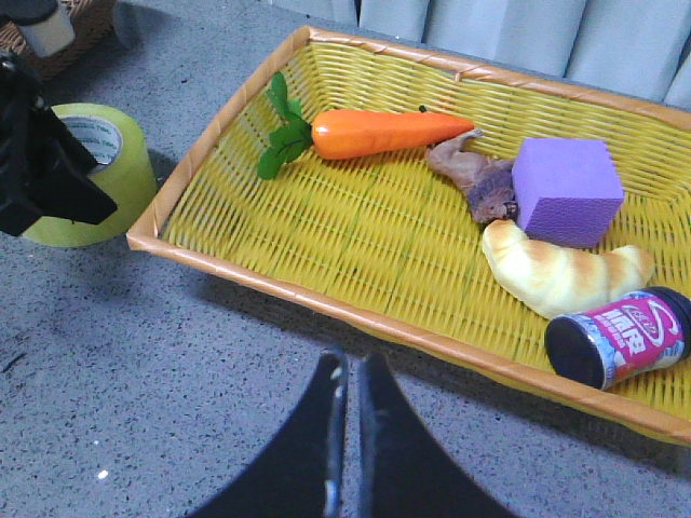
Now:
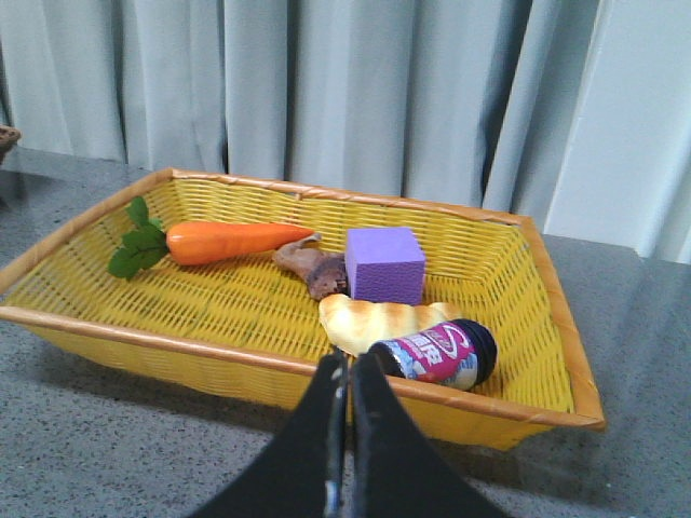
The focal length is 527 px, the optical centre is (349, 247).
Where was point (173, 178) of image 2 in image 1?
[310, 41]
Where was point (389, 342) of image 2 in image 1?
[586, 323]
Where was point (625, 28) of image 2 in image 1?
out of view
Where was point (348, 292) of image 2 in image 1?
[517, 218]
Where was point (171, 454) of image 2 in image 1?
hidden
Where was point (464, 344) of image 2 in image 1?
[673, 330]
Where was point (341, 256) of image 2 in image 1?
[509, 165]
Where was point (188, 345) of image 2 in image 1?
[374, 324]
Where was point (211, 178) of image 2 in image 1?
[354, 44]
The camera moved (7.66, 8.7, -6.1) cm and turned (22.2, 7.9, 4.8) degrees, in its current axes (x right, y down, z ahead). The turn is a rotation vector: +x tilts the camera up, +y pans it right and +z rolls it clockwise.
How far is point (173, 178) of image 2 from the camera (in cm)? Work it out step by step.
Match in image 1: (310, 41)
Lens distortion: small
With the camera's turn undone = (310, 41) rotated by (-22.2, -7.9, -4.8) degrees = (232, 260)
Disparity in y = 260 − 178 = 82 px
Pixels from centre = 260 − 247 = 13 px
Depth = (focal length × move down − pixels from centre × move ahead) / disparity = (527 × 8.7 − 13 × (-6.1)) / 82 = (4584.9 − (-79.3)) / 82 = 4664.2 / 82 = 56.9 cm
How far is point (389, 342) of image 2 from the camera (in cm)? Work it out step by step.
Match in image 1: (586, 323)
Lens distortion: small
With the camera's turn undone = (586, 323) rotated by (-22.2, -7.9, -4.8) degrees = (542, 525)
Disparity in y = 525 − 342 = 183 px
Pixels from centre = 525 − 247 = 278 px
Depth = (focal length × move down − pixels from centre × move ahead) / disparity = (527 × 8.7 − 278 × (-6.1)) / 183 = (4584.9 − (-1695.8)) / 183 = 6280.7 / 183 = 34.3 cm
